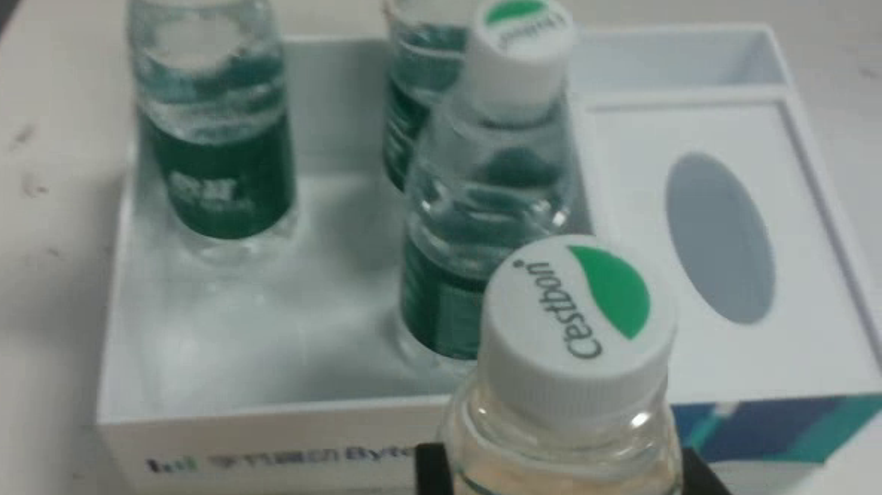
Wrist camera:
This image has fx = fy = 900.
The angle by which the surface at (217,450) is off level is 89°.
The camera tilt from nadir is 37°.
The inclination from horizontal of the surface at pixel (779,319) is 2°.
